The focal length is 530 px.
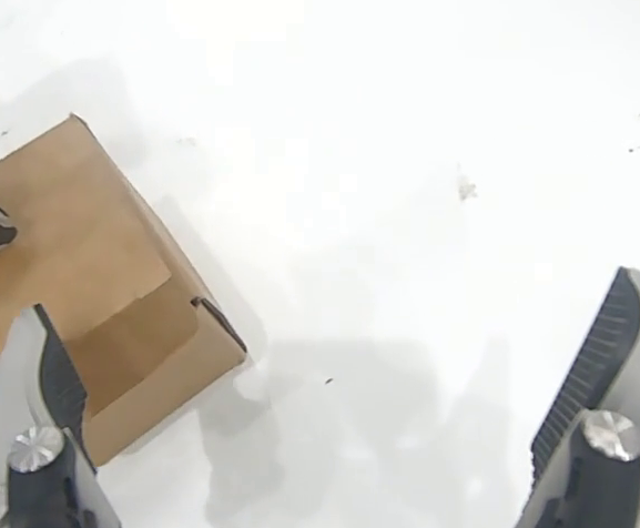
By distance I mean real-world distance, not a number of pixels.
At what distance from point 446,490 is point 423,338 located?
0.059m

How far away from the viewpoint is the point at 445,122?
251 mm

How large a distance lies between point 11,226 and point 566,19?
10.62 inches

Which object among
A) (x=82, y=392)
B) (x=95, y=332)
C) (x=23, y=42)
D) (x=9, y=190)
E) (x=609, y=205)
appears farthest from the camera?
(x=23, y=42)

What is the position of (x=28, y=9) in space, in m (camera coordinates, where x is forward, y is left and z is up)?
(0.281, 0.160, 0.143)

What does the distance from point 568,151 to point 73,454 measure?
240 millimetres

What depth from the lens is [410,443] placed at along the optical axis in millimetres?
207

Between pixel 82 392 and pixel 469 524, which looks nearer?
pixel 82 392

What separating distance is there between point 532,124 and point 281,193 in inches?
4.76

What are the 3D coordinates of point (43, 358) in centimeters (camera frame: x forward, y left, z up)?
(9.6, 5.1, -1.7)

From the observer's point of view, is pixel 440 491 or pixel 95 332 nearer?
pixel 95 332

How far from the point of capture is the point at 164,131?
25.4 cm

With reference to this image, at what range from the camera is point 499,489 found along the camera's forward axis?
0.659 ft

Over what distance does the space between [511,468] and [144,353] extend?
0.473 ft

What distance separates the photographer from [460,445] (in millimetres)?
206

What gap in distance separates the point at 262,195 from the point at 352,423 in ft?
0.351

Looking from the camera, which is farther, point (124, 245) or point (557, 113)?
point (557, 113)

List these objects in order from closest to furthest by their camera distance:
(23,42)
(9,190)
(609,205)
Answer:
(9,190), (609,205), (23,42)

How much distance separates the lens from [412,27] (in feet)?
0.881

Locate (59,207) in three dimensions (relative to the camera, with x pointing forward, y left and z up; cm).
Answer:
(14.9, 7.4, 1.7)

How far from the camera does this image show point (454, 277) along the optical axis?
22.8 cm

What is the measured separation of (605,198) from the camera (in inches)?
9.32

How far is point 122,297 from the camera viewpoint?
13.5 cm
